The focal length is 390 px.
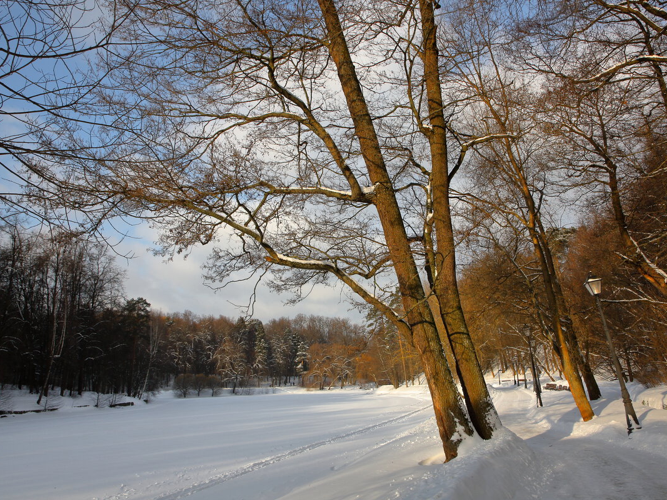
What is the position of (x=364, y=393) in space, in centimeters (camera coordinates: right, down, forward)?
(471, 2187, 5926)

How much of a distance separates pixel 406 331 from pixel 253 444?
12.0 metres

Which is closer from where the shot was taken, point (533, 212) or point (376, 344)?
point (376, 344)

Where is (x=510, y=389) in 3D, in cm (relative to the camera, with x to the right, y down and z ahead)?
(1783, 1406, 3893)

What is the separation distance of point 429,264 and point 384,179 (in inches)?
75.3

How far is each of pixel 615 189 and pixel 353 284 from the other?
27.9 ft

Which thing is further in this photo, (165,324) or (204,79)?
(165,324)

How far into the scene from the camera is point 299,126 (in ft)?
21.5

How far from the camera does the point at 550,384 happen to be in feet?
105

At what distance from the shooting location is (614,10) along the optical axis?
5337 millimetres

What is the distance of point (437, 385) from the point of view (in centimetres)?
556

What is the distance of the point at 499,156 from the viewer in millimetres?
12596

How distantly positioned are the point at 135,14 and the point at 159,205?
92.3 inches

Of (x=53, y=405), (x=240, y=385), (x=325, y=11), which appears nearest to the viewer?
(x=325, y=11)

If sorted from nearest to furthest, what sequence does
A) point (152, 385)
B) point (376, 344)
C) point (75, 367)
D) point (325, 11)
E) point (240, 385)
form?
point (325, 11) → point (376, 344) → point (75, 367) → point (152, 385) → point (240, 385)

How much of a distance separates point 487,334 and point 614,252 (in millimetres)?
15799

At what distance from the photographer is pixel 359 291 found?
236 inches

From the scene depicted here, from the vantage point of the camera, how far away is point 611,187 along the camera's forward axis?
1029 cm

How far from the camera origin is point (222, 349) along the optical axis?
2370 inches

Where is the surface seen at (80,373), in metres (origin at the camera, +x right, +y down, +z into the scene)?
(-25.58, 12.48, 39.67)

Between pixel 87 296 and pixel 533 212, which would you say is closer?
pixel 533 212

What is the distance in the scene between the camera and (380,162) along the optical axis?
6151mm

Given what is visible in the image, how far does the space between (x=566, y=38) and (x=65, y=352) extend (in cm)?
4093
